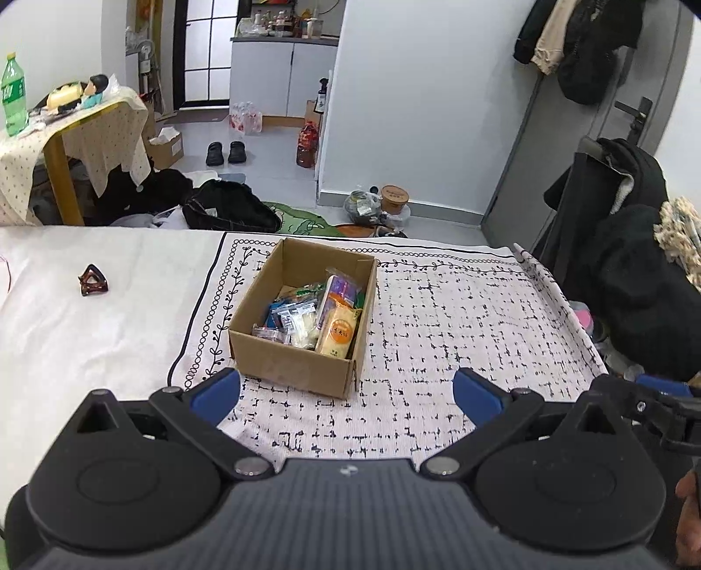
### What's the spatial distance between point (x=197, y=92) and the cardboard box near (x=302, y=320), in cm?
306.7 centimeters

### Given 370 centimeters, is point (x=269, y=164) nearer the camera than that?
Yes

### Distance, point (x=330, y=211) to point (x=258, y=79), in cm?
144.7 centimeters

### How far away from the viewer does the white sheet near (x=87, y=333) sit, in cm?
39.4 centimeters

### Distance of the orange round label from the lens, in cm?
38.4 centimeters

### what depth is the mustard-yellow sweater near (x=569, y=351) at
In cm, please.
Can't see any mustard-yellow sweater

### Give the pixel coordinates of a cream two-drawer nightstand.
Not in the image

